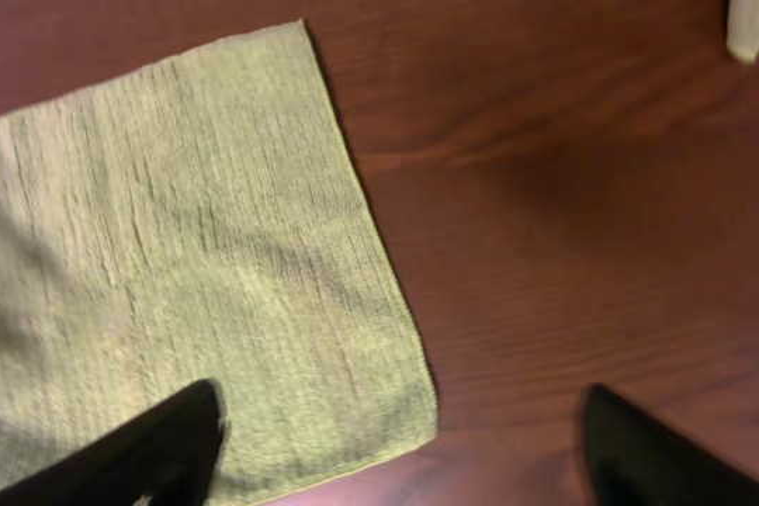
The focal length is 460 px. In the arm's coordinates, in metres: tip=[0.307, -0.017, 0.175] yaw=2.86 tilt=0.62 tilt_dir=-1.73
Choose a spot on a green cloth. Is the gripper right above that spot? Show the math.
Green cloth: at (170, 260)
Where the gripper would land: (424, 365)
Offset right in the picture: about -0.166 m
Offset up in the picture: about 0.064 m
Picture right, in the arm's axes = (cos(yaw), sin(yaw)) = (cos(2.86), sin(2.86)) = (-0.961, 0.278)
Picture up, in the arm's axes = (-sin(yaw), cos(yaw)) = (-0.278, -0.961)
Move = offset right * picture right + offset up * picture up = -0.166 * (-0.961, 0.278) + 0.064 * (-0.278, -0.961) = (0.142, -0.108) m
Goal = tip + move = (0.307, -0.017) + (0.142, -0.108) = (0.449, -0.125) m
Distance to move = sqrt(0.142^2 + (-0.108)^2) = 0.178 m
Lined up (within 0.02 m)? 0.178 >= 0.02, so no
